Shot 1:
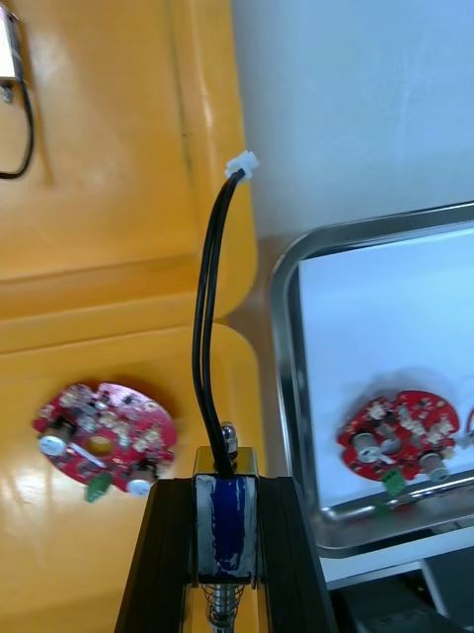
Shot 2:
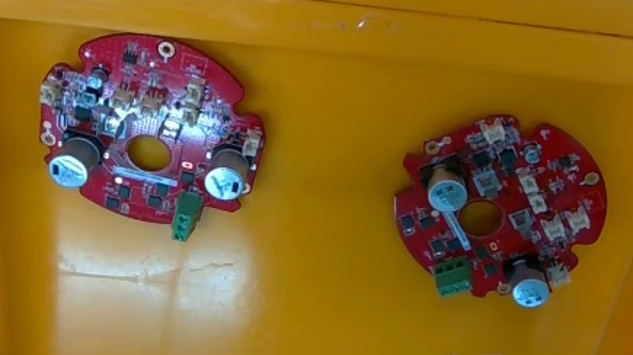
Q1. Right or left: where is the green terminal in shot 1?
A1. Left.

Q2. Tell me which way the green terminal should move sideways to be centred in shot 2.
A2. Left.

